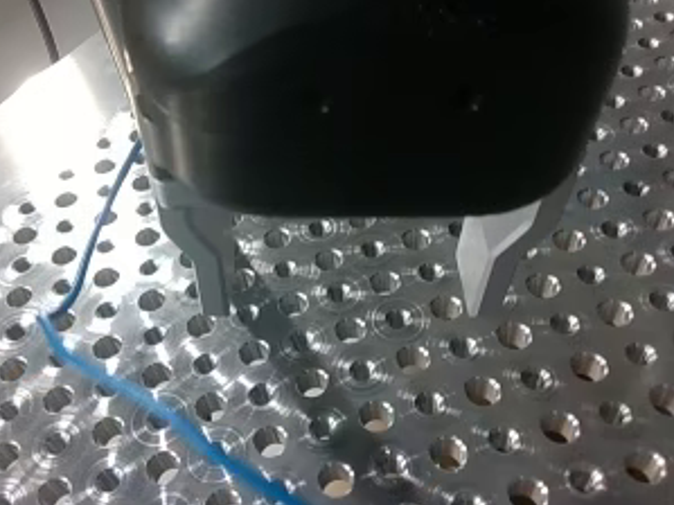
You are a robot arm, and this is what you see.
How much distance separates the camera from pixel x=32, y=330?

0.21m

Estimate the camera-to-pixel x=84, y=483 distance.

0.17m

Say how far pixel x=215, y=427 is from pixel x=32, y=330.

0.07m

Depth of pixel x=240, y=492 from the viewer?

0.17m

